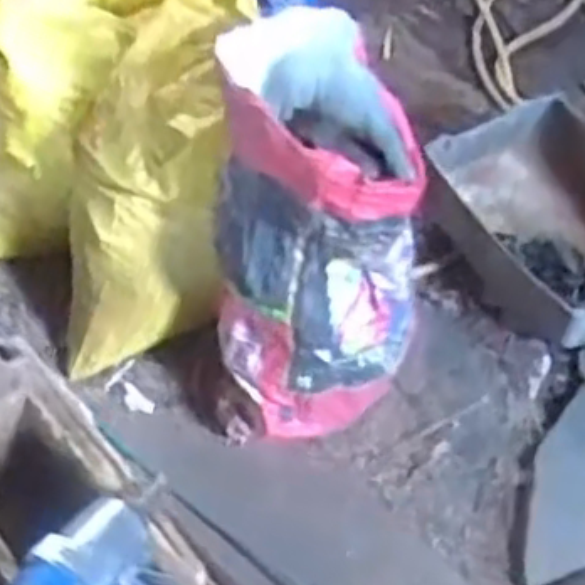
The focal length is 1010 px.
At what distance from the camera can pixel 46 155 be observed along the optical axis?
1483 millimetres

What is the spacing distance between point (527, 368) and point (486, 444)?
17.0 centimetres

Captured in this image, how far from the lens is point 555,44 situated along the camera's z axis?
7.152 feet

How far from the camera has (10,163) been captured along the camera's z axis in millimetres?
1544

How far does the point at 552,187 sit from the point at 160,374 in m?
0.782

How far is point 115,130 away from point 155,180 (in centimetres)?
10.1

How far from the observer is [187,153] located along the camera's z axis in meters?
1.319

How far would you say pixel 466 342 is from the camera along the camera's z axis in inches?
66.26

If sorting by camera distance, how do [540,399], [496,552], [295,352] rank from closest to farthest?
[295,352]
[496,552]
[540,399]

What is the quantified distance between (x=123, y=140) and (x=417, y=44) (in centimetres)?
94.3

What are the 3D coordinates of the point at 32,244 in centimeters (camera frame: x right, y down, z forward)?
(-41.8, -7.6, 161.6)

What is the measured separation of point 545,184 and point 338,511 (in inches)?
28.51

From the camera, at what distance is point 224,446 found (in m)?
1.455

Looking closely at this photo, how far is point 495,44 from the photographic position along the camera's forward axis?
83.83 inches

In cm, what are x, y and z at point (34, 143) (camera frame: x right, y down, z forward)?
(-37.6, -21.5, 147.4)

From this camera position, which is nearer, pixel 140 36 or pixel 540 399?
pixel 140 36

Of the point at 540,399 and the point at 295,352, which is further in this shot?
the point at 540,399

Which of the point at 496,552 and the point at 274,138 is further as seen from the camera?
the point at 496,552

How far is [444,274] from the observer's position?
1740 millimetres

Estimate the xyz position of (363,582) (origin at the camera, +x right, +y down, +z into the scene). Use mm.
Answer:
(100, 406, 1392)

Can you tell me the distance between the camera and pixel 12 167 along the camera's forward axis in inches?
60.92

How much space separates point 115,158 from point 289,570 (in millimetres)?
609

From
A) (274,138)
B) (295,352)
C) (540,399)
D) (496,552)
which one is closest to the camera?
(274,138)
